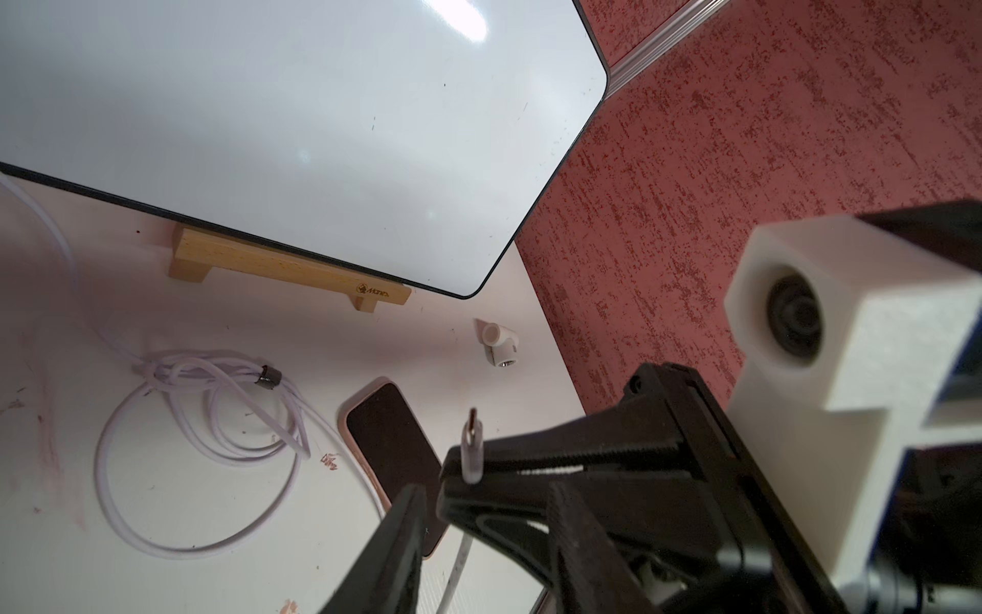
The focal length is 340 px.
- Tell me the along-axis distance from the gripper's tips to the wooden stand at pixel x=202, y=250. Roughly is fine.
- 6 in
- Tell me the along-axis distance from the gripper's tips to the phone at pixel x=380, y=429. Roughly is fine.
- 7 in
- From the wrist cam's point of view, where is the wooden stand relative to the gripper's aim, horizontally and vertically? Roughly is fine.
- left 8 in; up 1 in
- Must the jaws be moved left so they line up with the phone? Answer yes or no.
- yes
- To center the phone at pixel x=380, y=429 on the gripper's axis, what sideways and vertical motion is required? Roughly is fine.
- left 4 in; down 6 in
